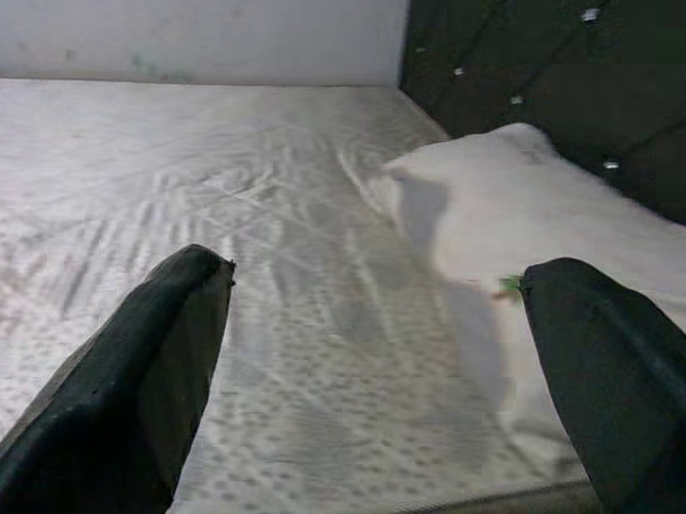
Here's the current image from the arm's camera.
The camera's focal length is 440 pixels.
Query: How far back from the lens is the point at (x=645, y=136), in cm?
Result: 61.7 cm
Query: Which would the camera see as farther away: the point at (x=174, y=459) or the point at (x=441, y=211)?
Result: the point at (x=441, y=211)
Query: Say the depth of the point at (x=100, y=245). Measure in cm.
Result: 67.8 cm
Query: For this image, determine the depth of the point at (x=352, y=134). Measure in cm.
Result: 111.8 cm
